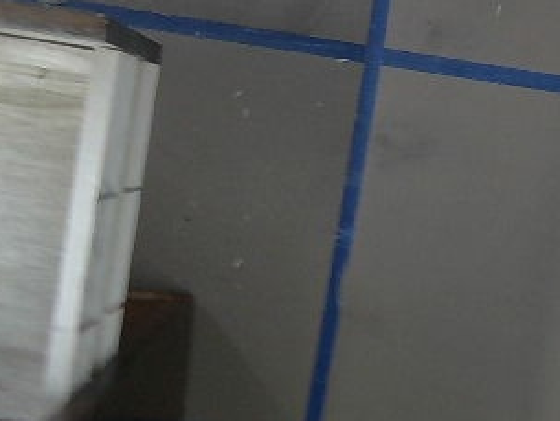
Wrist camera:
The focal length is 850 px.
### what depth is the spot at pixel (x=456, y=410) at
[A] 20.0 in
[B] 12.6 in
[A] 20.0 in

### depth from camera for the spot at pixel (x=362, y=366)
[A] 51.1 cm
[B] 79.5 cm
[A] 51.1 cm

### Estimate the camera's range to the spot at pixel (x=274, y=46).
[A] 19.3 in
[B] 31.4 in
[A] 19.3 in

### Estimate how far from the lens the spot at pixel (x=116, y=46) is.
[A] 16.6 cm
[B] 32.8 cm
[B] 32.8 cm

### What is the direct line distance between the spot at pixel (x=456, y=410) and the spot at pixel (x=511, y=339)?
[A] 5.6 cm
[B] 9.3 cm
[A] 5.6 cm

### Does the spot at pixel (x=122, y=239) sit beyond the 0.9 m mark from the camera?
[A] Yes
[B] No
[B] No

